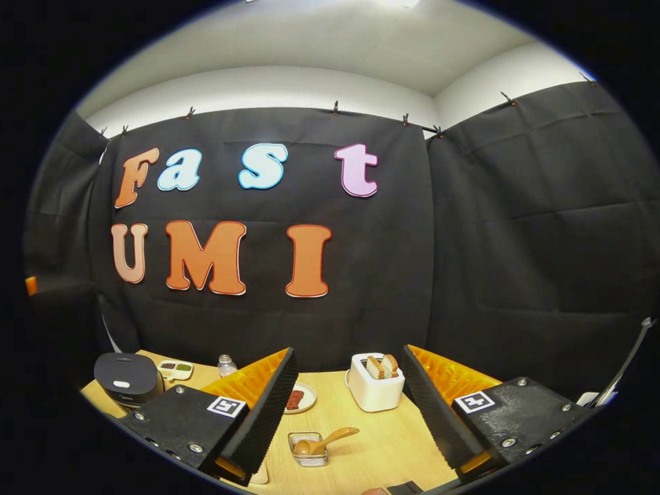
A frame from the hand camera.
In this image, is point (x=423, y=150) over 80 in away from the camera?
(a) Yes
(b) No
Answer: b
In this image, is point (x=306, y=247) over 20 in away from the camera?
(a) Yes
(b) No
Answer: a
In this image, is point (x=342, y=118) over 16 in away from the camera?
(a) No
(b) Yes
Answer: b
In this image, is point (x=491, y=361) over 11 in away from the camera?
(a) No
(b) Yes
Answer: b
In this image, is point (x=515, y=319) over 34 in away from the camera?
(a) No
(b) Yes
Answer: a
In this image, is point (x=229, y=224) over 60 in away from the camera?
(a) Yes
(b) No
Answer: b
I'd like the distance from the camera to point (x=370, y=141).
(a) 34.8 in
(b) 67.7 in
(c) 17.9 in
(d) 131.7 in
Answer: a
